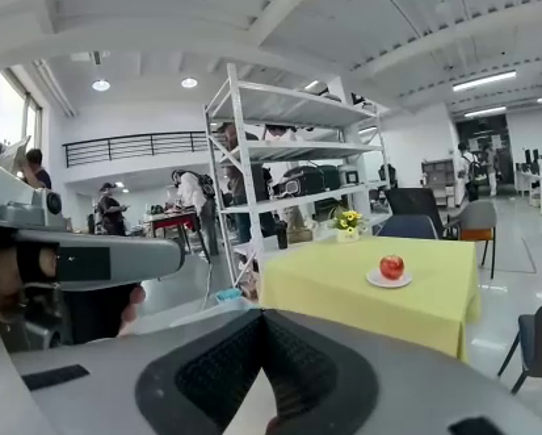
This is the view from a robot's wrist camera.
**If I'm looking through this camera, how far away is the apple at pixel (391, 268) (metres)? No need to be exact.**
approximately 0.57 m

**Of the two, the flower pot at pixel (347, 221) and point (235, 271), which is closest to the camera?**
the flower pot at pixel (347, 221)

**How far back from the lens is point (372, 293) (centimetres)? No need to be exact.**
approximately 55 cm

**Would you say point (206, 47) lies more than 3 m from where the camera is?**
no

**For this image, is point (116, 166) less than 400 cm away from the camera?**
no

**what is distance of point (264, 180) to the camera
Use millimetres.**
approximately 2101 mm

